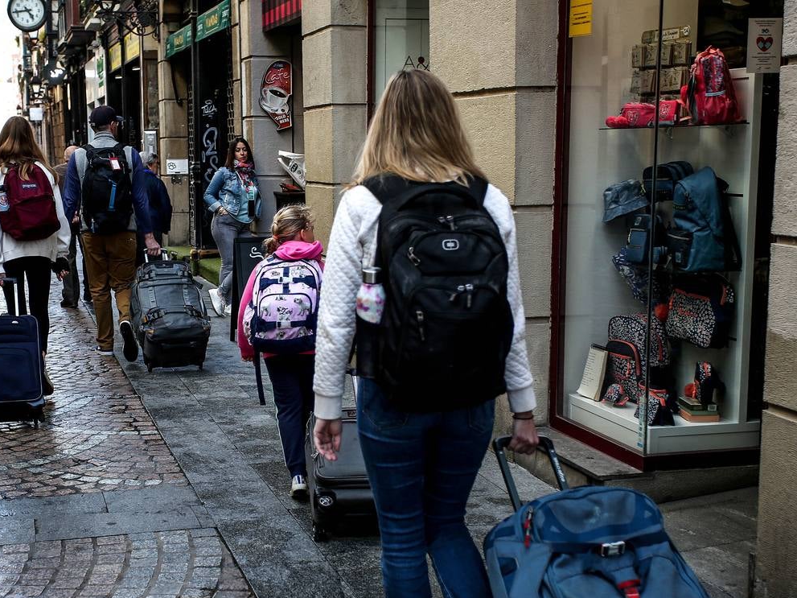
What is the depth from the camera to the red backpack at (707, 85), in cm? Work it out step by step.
Edge pixels: (710, 45), (710, 125)
Actual span across the view: about 36.9 cm
Span in pixels = 125 - 45 = 80 px
Focal length: about 1190 px
Distance from the camera = focal length * actual span / span in pixels = 1190 * 36.9 / 80 = 548.9 cm
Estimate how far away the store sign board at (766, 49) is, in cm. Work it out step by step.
Edge pixels: (765, 18), (763, 73)
Actual span across the view: about 25.3 cm
Span in pixels = sqrt((765 - 763)^2 + (73 - 18)^2) = 55 px
Distance from the camera = focal length * actual span / span in pixels = 1190 * 25.3 / 55 = 547.4 cm
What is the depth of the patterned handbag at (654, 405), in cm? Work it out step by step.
Edge pixels: (634, 414), (673, 414)
Actual span across the view: about 19.2 cm
Span in pixels = 673 - 634 = 39 px
Distance from the camera = focal length * actual span / span in pixels = 1190 * 19.2 / 39 = 585.8 cm
